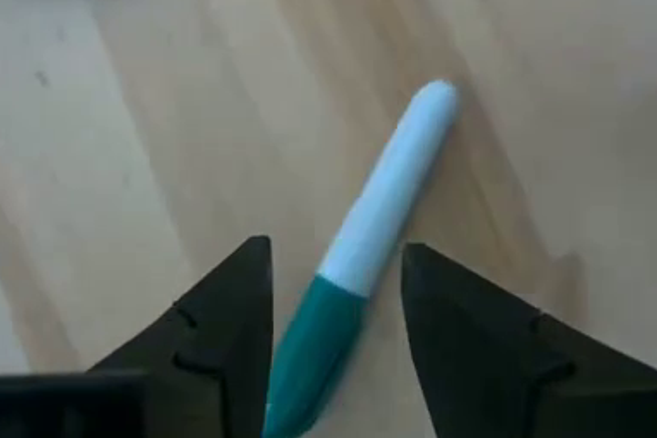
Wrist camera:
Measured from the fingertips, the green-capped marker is 1.4 cm away.
